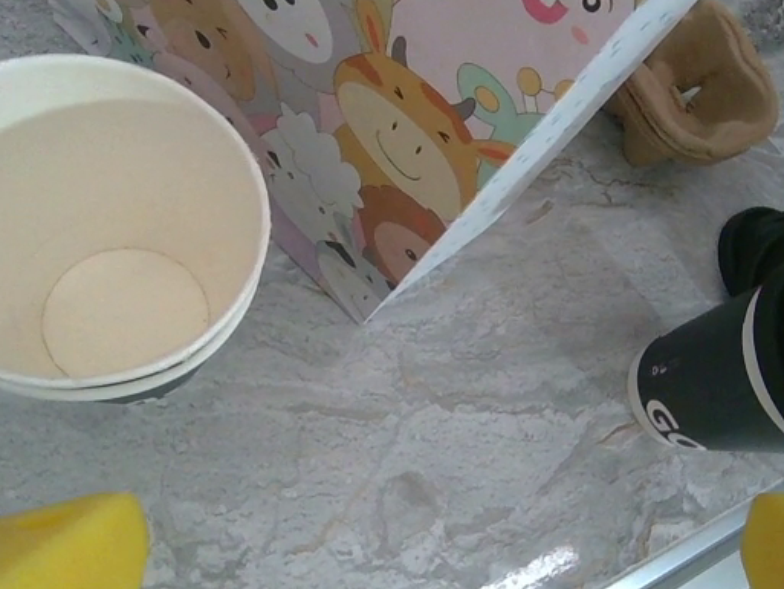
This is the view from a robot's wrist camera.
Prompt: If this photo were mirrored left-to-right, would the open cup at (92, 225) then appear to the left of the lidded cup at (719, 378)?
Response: no

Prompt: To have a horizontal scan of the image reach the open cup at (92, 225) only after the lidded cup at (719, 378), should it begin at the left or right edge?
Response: right

